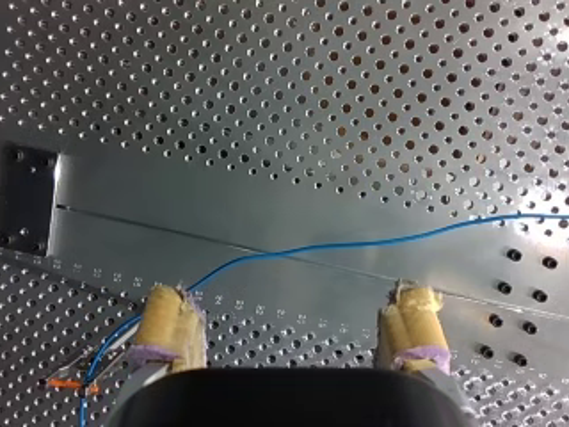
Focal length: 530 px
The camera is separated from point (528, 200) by 457 millimetres.
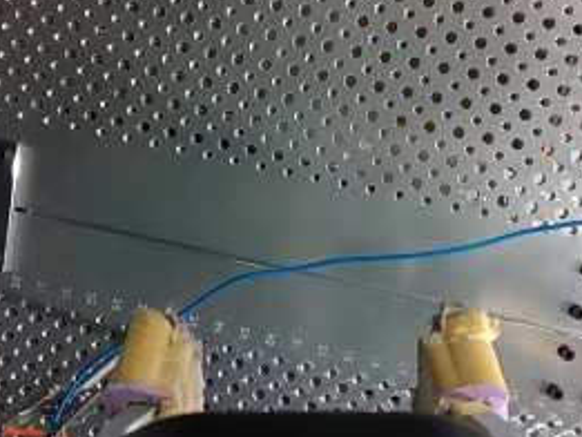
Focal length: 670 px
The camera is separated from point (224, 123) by 480 millimetres.
